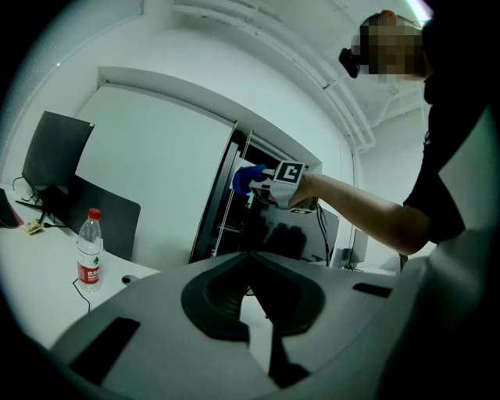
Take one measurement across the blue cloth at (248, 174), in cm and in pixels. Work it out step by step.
Actual span ≈ 9.3 cm
Endpoints: (235, 191), (256, 166)
Apparent span = √((256 − 235)² + (191 − 166)²) = 33 px
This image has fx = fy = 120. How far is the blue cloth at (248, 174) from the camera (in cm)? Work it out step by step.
Distance from the camera = focal length × actual span ÷ apparent span = 120 × 9.3 ÷ 33 = 33.8 cm
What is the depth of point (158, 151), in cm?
55.9
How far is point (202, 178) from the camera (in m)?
0.673
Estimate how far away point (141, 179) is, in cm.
50.6
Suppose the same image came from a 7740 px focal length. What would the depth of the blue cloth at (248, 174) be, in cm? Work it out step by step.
Distance from the camera = focal length × actual span ÷ apparent span = 7740 × 9.3 ÷ 33 = 2181.3 cm
